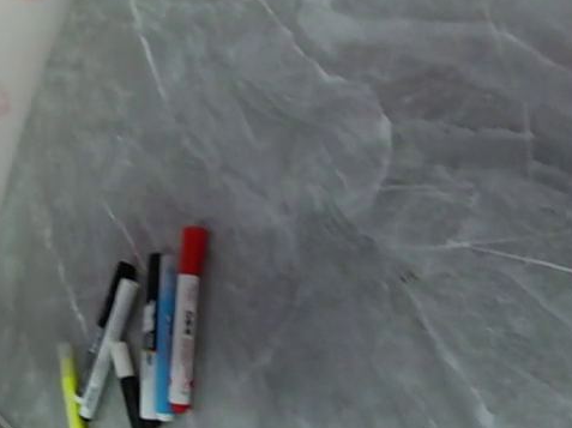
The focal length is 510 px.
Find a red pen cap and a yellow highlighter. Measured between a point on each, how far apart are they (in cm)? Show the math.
Red pen cap: pixel (193, 235), depth ≈ 39.4 cm
Yellow highlighter: pixel (70, 379), depth ≈ 44.8 cm
Offset across the image ≈ 19.6 cm
Depth offset = 44.8 − 39.4 = 5.4 cm
Straight-line distance = √(offset across the image² + depth offset²) = √(19.6² + 5.4²) = 20.3 cm
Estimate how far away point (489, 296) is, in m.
0.271
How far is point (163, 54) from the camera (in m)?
0.496
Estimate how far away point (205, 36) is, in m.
0.466
